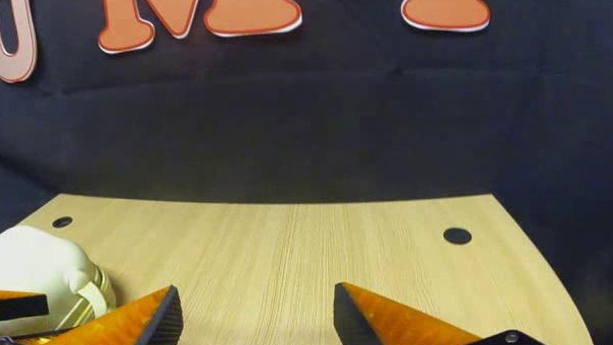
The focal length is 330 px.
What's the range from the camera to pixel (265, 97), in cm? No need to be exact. That's 53 cm.
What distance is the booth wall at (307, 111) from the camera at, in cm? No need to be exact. I'd say 54 cm.
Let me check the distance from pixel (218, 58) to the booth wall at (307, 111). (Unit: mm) About 172 mm.
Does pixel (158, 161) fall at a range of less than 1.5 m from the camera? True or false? True.
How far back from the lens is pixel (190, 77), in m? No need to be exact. Pixel (190, 77) sits about 0.50 m away.
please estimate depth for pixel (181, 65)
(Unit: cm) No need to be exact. Estimated at 49 cm.
